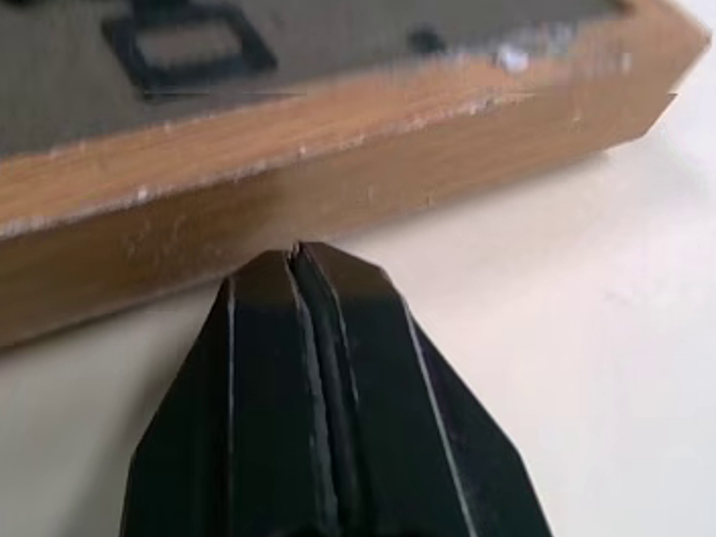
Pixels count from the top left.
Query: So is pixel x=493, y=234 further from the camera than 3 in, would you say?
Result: Yes
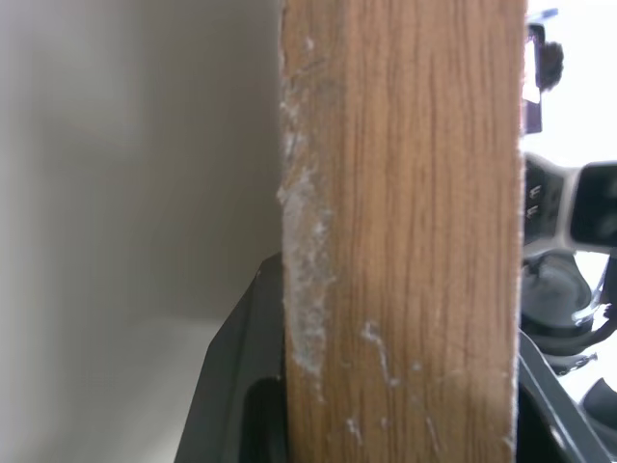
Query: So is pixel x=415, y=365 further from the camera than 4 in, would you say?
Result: No
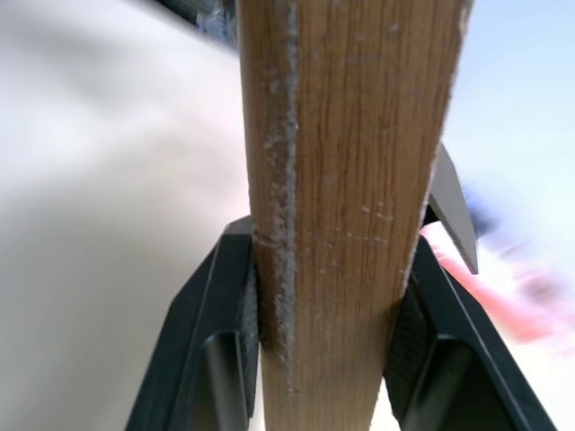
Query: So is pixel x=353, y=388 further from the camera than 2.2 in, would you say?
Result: Yes
